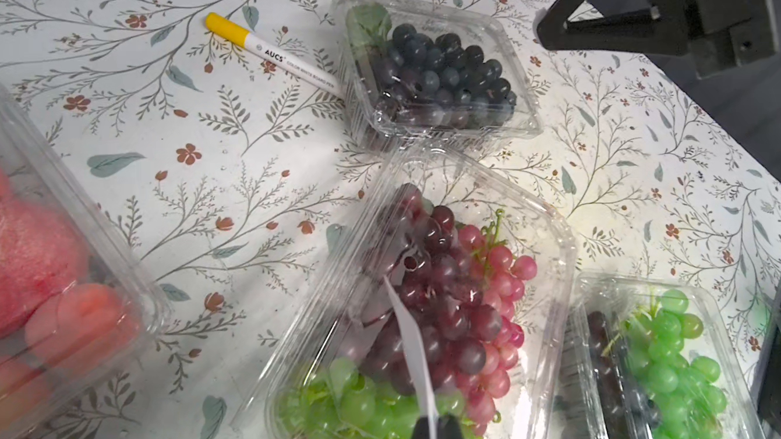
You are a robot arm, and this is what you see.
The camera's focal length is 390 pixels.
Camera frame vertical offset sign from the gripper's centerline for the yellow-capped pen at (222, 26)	Up.
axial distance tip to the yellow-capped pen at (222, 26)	0.31 m.
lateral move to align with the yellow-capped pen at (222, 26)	Left by 0.18 m.
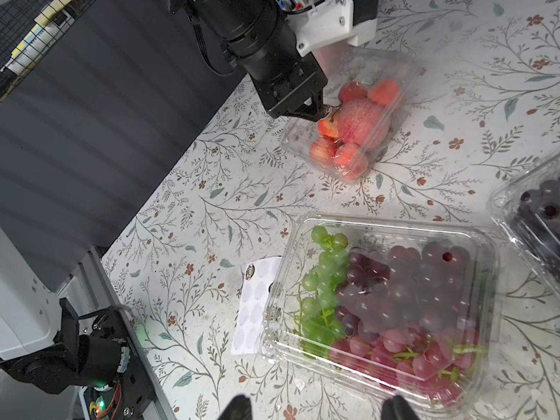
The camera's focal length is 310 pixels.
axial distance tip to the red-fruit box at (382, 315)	0.15 m.
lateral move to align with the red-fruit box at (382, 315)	Right by 0.05 m.
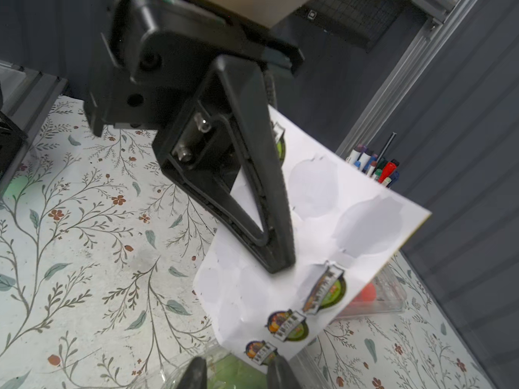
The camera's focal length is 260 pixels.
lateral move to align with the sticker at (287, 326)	Right by 0.02 m.
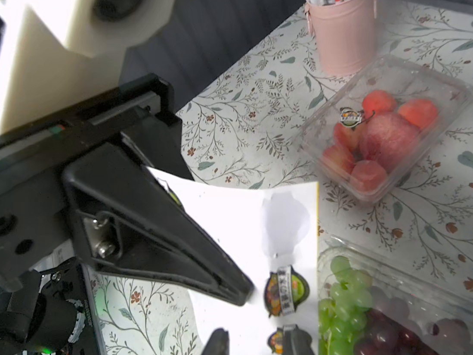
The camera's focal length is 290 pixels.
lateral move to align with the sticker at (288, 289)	Right by 0.01 m.
